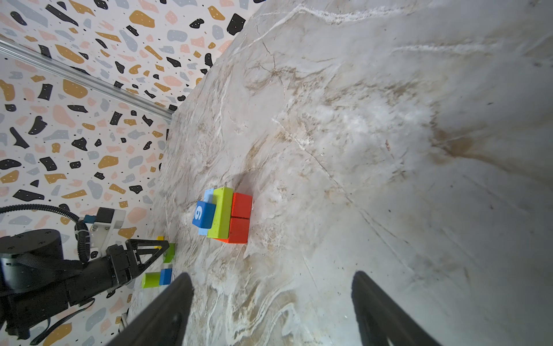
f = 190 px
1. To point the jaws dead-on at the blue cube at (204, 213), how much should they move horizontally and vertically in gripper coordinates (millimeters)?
83mm left, 66mm down
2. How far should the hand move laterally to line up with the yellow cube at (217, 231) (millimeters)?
64mm left
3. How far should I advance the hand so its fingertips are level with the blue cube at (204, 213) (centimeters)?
13.5cm
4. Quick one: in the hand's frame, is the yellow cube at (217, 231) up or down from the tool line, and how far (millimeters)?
80mm down
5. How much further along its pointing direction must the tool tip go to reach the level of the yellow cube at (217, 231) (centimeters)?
11.9cm
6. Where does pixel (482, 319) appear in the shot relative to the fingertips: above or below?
below
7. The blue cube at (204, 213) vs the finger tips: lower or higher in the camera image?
higher
